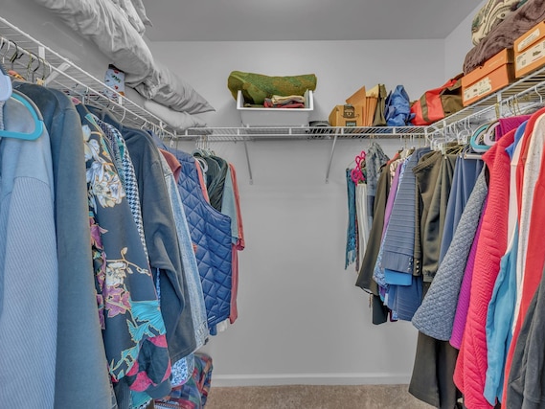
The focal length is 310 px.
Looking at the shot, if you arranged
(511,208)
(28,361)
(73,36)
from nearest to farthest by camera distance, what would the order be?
(28,361)
(511,208)
(73,36)

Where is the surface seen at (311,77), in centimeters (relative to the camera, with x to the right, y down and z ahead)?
(24, -78, 186)

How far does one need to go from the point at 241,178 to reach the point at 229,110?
0.50 meters

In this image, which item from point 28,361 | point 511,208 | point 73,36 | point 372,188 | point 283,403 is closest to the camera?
point 28,361

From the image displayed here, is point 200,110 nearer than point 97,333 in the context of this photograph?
No

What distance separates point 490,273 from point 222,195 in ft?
3.90

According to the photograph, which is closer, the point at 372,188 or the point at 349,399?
the point at 372,188

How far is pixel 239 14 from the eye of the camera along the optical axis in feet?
6.36

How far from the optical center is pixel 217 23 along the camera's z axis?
2.02m

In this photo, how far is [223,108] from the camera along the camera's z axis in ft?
7.37

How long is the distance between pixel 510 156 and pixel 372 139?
135cm

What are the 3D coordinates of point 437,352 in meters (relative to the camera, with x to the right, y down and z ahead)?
(0.55, 0.49, 1.00)

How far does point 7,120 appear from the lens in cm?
54

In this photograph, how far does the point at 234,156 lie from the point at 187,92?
1.96ft

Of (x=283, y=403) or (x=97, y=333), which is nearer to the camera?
(x=97, y=333)

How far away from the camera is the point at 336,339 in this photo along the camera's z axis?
222 centimetres

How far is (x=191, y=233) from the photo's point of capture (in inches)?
49.9

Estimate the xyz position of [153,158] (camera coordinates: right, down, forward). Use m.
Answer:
(-0.32, -0.13, 0.85)

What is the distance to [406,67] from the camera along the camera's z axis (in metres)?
2.18

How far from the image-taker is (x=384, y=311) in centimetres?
152

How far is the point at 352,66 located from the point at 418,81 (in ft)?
1.58

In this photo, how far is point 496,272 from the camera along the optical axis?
0.75m

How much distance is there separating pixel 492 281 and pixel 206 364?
1881mm
